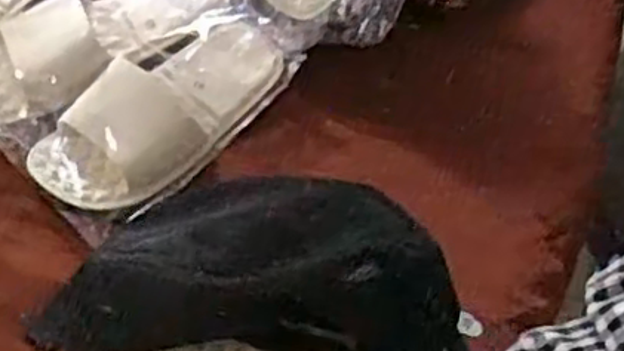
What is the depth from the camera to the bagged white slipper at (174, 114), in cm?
76.1
